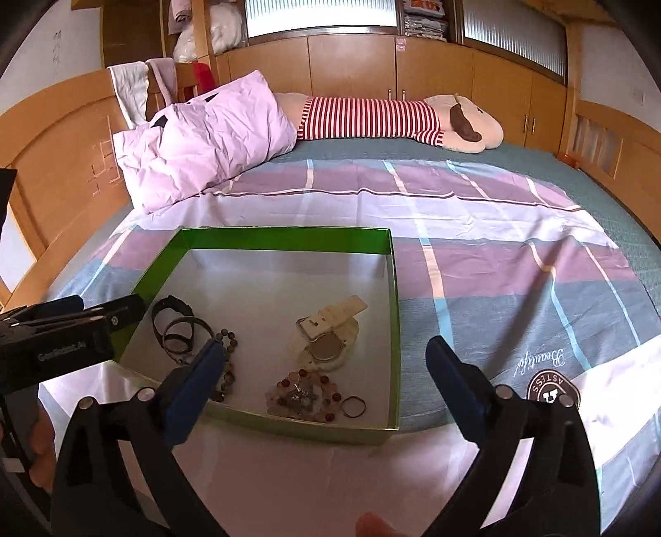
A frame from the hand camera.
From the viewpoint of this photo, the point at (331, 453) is 17 centimeters away.
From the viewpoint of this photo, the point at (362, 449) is 17 centimeters away.
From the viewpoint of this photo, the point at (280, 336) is 27 centimeters away.
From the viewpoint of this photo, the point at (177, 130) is 51 centimeters away.
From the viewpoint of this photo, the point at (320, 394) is 21 centimeters away.
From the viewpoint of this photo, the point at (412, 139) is 86 centimeters away.
